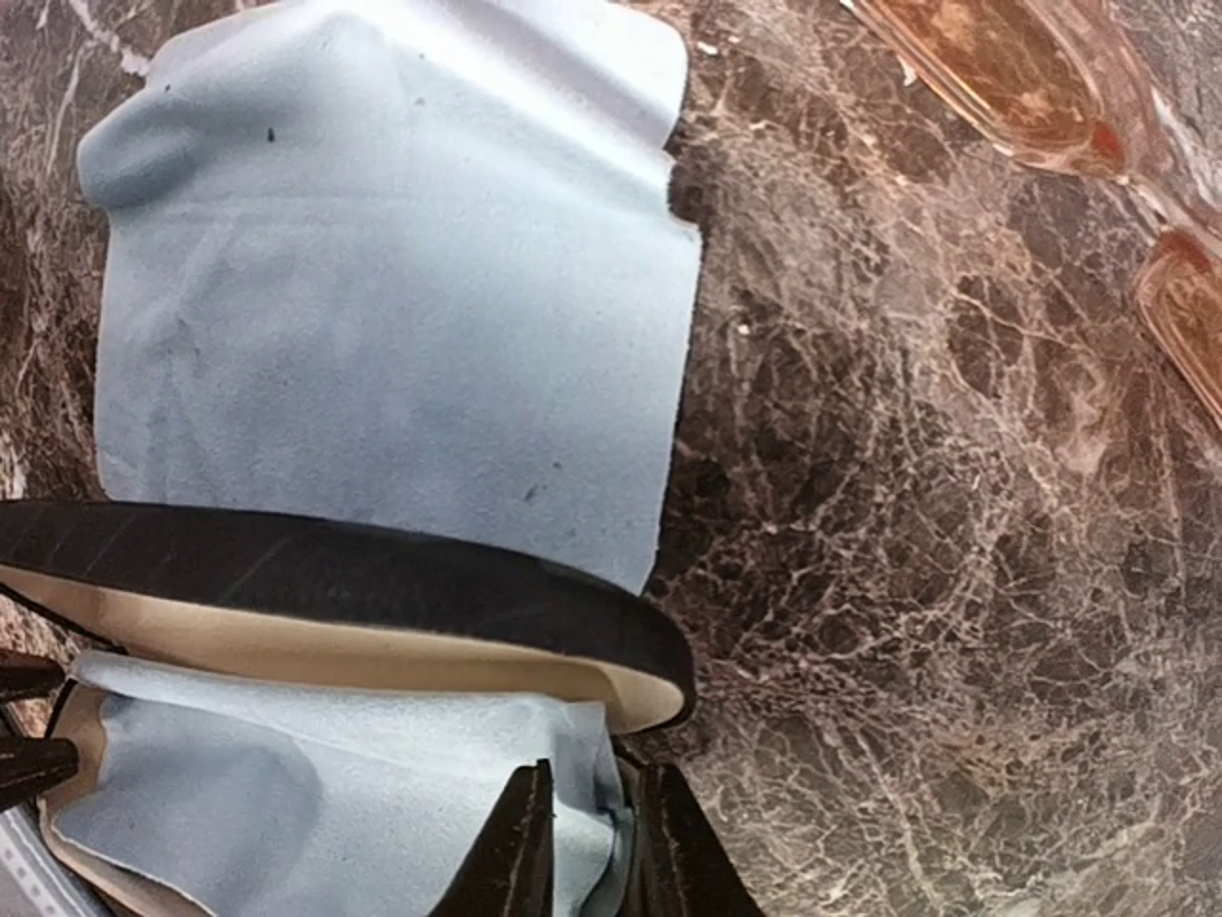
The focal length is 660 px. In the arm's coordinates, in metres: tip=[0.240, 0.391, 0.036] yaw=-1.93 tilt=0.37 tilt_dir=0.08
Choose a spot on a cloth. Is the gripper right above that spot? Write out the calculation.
Cloth: at (401, 268)
Spot straight below the gripper: (595, 792)
Error right in the image ≈ -0.038 m
Error up in the image ≈ 0.084 m
Image right, in the arm's axes = (cos(yaw), sin(yaw)) = (cos(-1.93), sin(-1.93)) = (-0.352, -0.936)
Image up, in the arm's axes = (-sin(yaw), cos(yaw)) = (0.936, -0.352)
Move = error right × image right + error up × image up = -0.038 × (-0.352, -0.936) + 0.084 × (0.936, -0.352) = (0.092, 0.006) m
New position = tip + move = (0.240, 0.391) + (0.092, 0.006) = (0.332, 0.397) m
Length of the move = √(0.092² + 0.006²) = 0.092 m
Lined up (within 0.02 m)? 0.092 ≥ 0.02, so no
